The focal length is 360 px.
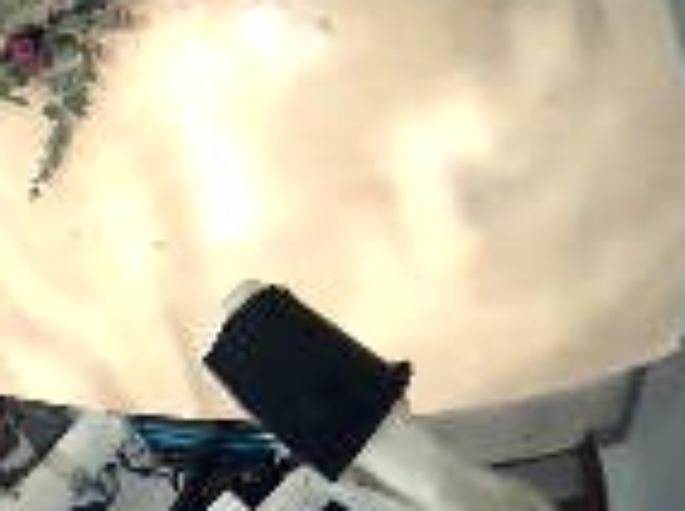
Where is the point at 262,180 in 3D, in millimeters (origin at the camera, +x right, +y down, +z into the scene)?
(-57, -57, 271)

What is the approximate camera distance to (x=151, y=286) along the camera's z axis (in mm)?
332

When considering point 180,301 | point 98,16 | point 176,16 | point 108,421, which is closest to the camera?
point 98,16

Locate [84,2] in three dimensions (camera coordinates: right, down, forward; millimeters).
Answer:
(-157, -179, 170)

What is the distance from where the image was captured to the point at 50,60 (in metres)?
0.192

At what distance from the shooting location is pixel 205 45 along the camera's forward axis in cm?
22.3

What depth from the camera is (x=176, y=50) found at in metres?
0.224

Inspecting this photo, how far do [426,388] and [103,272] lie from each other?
1.145 feet

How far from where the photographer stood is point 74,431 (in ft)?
1.587

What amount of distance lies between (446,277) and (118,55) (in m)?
0.311

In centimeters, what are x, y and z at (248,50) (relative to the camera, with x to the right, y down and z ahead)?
(-5.4, -14.1, 22.6)

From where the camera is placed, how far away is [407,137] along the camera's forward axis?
25.1 cm

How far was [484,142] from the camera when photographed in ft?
0.815

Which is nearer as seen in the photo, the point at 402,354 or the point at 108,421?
the point at 402,354

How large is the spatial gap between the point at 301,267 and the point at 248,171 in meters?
0.090

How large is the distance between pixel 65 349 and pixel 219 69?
1.480 feet

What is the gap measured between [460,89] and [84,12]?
0.855 feet

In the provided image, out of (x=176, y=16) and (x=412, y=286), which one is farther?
(x=412, y=286)

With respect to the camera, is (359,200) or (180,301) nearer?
(359,200)

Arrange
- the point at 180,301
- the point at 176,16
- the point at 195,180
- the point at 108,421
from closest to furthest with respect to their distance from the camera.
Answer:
the point at 176,16 < the point at 195,180 < the point at 180,301 < the point at 108,421

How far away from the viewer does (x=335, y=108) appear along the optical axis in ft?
0.799

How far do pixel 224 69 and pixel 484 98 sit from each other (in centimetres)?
17.7

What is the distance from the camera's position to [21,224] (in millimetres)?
312
